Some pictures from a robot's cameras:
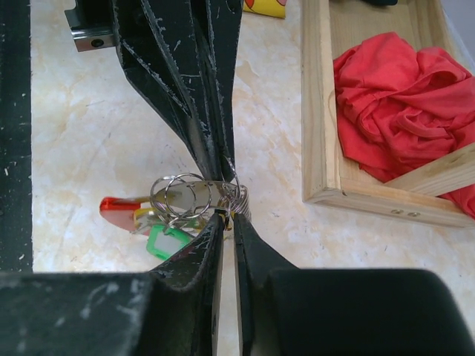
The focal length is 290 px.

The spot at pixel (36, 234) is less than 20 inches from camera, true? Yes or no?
Yes.

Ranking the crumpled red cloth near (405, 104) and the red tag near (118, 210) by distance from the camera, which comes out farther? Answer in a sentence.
From the camera's viewpoint, the farther of the crumpled red cloth near (405, 104) and the red tag near (118, 210) is the crumpled red cloth.

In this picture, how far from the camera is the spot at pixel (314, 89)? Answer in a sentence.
The spot at pixel (314, 89) lies at roughly 14.1 inches from the camera.

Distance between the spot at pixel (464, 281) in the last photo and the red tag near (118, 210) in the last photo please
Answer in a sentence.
A string stretched from the spot at pixel (464, 281) in the last photo to the red tag near (118, 210) in the last photo would measure 16.4 inches.

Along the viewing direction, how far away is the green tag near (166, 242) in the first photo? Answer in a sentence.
The camera sees the green tag near (166, 242) in the first photo at a depth of 6.6 inches.

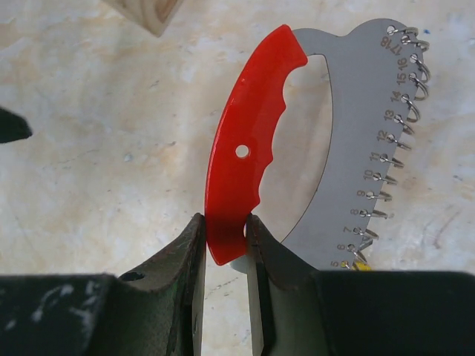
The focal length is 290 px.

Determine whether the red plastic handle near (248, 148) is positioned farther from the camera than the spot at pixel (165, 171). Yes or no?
No.

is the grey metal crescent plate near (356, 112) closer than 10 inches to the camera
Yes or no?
Yes.

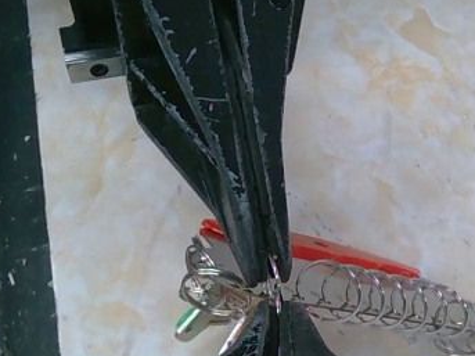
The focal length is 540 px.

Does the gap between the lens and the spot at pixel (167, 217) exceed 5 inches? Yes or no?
Yes.

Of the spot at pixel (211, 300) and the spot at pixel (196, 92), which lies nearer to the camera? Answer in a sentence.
Looking at the spot at pixel (211, 300) and the spot at pixel (196, 92), the camera sits closer to the spot at pixel (196, 92).

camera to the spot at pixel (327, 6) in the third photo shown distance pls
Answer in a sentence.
Along the camera's viewing axis, the spot at pixel (327, 6) in the third photo shown is 14.4 inches out.

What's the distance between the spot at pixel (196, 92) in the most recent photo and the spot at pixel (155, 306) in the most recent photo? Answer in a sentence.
The estimated distance from the spot at pixel (155, 306) in the most recent photo to the spot at pixel (196, 92) in the most recent photo is 6.0 inches.

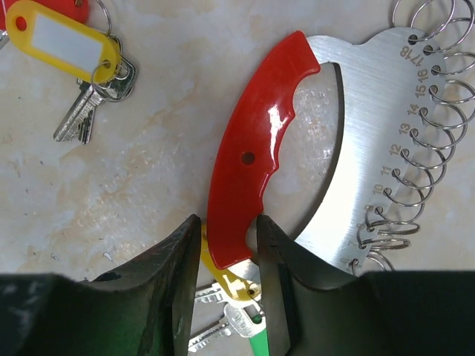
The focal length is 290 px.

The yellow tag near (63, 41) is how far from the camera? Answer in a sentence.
The yellow tag near (63, 41) is at a depth of 4.9 inches.

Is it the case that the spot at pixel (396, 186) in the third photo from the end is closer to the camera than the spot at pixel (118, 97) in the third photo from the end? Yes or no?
Yes.

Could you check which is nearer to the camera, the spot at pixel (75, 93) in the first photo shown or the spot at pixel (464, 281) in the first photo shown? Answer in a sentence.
Checking the spot at pixel (75, 93) in the first photo shown against the spot at pixel (464, 281) in the first photo shown, the one with less depth is the spot at pixel (75, 93) in the first photo shown.

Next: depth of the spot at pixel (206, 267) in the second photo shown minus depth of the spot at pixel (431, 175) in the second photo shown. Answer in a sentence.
With the spot at pixel (431, 175) in the second photo shown set to zero depth, the spot at pixel (206, 267) in the second photo shown sits at 1.7 inches.

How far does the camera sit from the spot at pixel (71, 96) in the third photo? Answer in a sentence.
The camera sees the spot at pixel (71, 96) in the third photo at a depth of 13.1 inches.

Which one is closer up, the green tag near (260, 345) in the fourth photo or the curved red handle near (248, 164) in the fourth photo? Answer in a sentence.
From the camera's viewpoint, the closer of the green tag near (260, 345) in the fourth photo and the curved red handle near (248, 164) in the fourth photo is the curved red handle.

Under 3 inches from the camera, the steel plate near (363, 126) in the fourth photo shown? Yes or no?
No.

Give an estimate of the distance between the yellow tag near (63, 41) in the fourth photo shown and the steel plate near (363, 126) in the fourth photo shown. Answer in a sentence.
The real-world distance between the yellow tag near (63, 41) in the fourth photo shown and the steel plate near (363, 126) in the fourth photo shown is approximately 5.6 inches.

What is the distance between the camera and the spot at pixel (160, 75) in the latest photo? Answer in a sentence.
The camera is separated from the spot at pixel (160, 75) in the latest photo by 5.3 inches.

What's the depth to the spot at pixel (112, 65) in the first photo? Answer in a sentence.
In camera coordinates, the spot at pixel (112, 65) in the first photo has a depth of 13.0 inches.

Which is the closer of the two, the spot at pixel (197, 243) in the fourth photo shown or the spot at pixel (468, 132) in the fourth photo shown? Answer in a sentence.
In the comparison between the spot at pixel (197, 243) in the fourth photo shown and the spot at pixel (468, 132) in the fourth photo shown, the closer to the camera is the spot at pixel (197, 243) in the fourth photo shown.

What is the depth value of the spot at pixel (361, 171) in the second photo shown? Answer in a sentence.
Seen from the camera, the spot at pixel (361, 171) in the second photo shown lies at a depth of 6.6 inches.

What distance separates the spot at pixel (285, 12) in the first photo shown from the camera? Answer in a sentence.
From where the picture was taken, the spot at pixel (285, 12) in the first photo shown is about 17.6 inches away.

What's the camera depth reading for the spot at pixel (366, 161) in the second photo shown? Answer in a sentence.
Measured from the camera, the spot at pixel (366, 161) in the second photo shown is 6.6 inches away.

